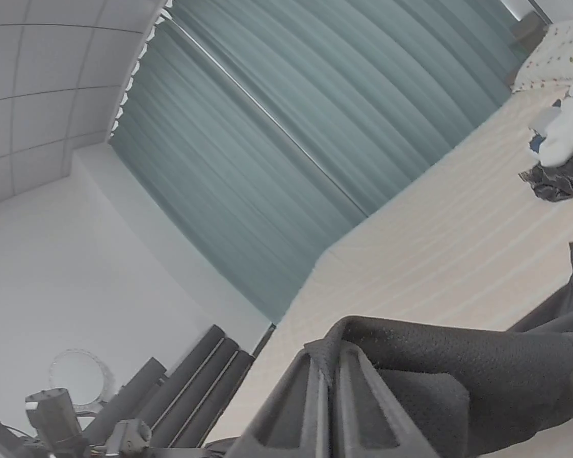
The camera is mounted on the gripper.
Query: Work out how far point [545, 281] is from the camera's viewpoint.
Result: Approx. 29.2 centimetres
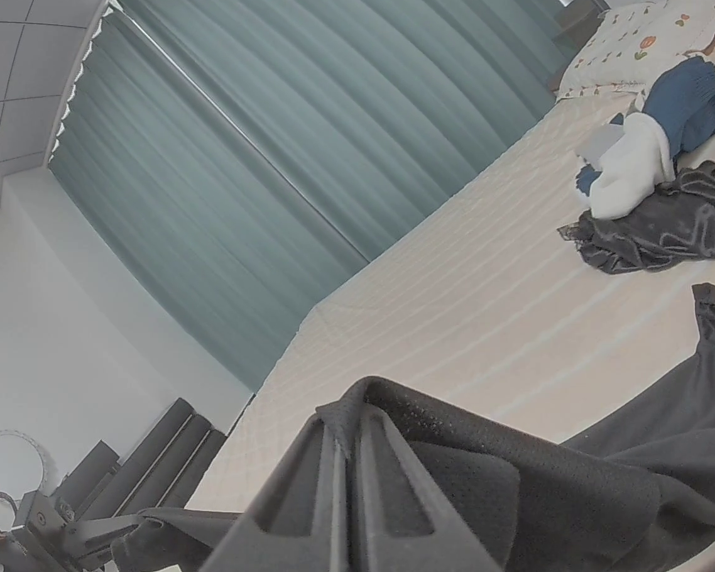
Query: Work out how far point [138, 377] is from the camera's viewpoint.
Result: Approx. 213.8 centimetres
